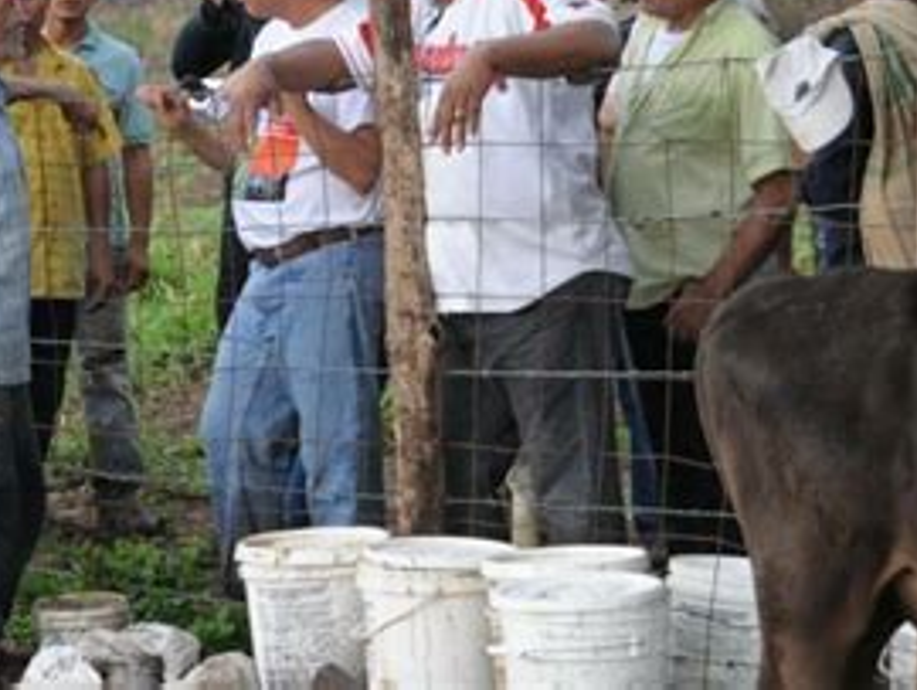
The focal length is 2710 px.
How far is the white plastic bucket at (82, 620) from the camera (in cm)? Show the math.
Opposite edges: (33, 624), (130, 605)
True size ≈ 30.0 cm
Size in the image = √((130 - 33)² + (624 - 605)²) = 99 px
Distance from the camera = focal length × true size / size in the image = 2710 × 30.0 / 99 = 821.2 cm
